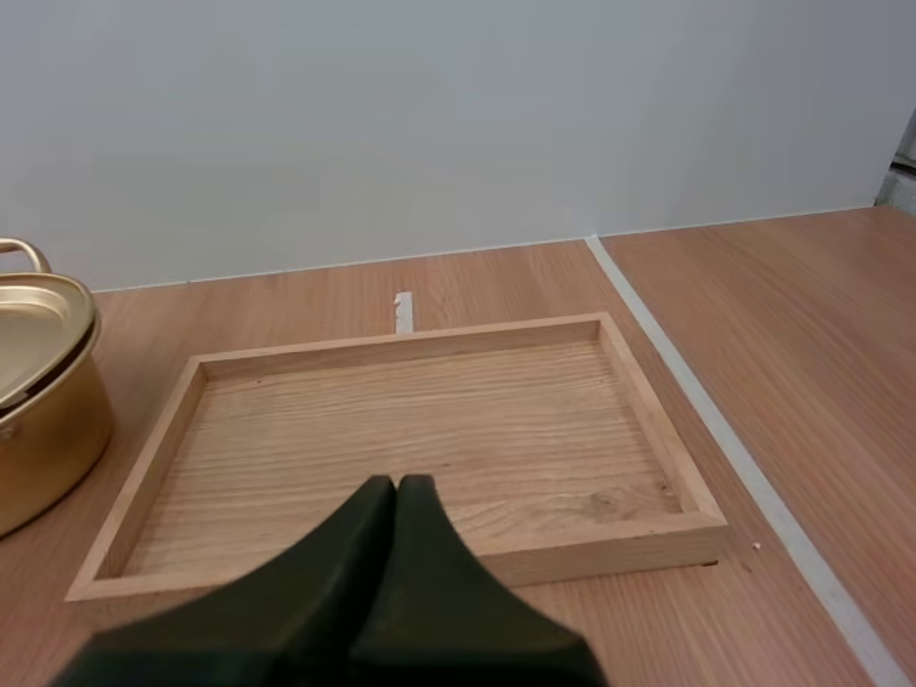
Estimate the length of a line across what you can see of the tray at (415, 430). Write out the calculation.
Real size ~ 26.0 cm
Opposite edges: (117, 495), (678, 436)
Apparent size = sqrt((678 - 117)**2 + (495 - 436)**2) = 564 px
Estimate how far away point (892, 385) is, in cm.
30.5
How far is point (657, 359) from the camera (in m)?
0.340
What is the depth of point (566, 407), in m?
0.301
